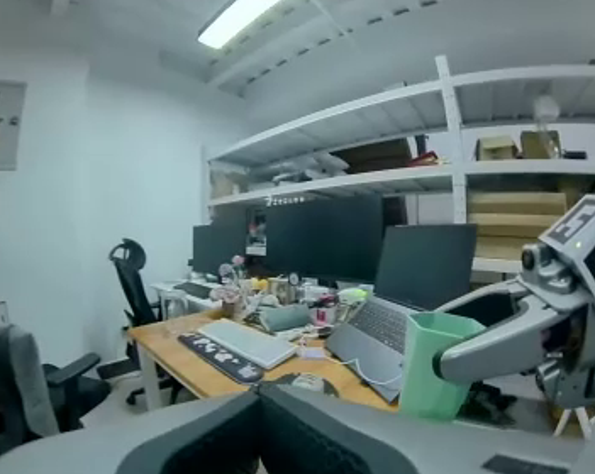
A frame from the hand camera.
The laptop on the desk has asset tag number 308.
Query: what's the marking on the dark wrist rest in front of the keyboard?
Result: white cartoon-like shapes
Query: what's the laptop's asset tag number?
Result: The laptop's asset tag number is 308.
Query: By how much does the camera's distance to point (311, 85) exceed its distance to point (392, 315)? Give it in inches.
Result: roughly 58.5 inches
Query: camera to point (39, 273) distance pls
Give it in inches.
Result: roughly 42.4 inches
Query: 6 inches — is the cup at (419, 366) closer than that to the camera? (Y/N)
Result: N
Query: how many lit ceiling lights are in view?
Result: just one
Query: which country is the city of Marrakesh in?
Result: Morocco
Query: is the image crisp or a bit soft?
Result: It's a bit soft, with fine detail smeared on the cluttered desk.
